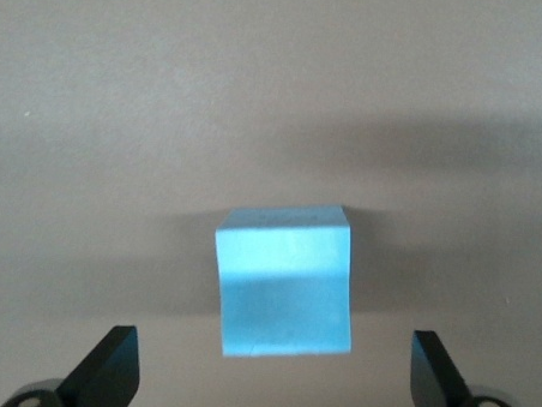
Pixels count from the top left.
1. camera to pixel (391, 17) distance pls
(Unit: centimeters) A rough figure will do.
~24 cm.
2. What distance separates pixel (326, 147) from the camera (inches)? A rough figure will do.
~10 in.
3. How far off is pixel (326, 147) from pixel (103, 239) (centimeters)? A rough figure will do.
~14 cm.
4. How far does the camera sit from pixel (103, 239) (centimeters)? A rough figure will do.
~27 cm.
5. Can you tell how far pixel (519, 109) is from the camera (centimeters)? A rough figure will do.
~24 cm.
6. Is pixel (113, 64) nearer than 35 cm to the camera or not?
Yep.
